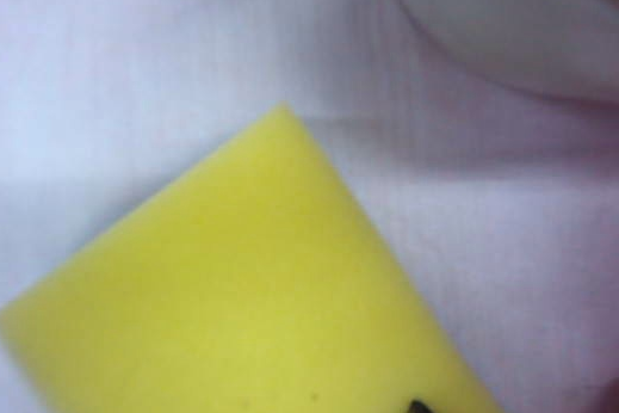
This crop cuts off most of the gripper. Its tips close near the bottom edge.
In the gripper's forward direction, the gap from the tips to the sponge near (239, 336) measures 0.8 cm.
